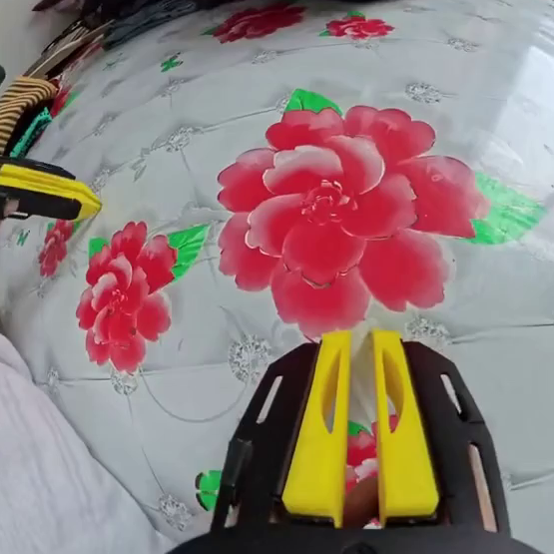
### how much deeper in the frame is the spot at (186, 260) than the spot at (290, 288)
Report lengths in cm.
Around 3.7cm deeper.

### how much deeper in the frame is the spot at (278, 110) than the spot at (355, 268)
Report lengths in cm.
Around 7.4cm deeper.

### How far back from the lens is the spot at (153, 397), in cm?
About 22.1cm from the camera.

### Between the spot at (355, 268) and the spot at (183, 402), how far is it, in cm?
It's about 17.1cm.

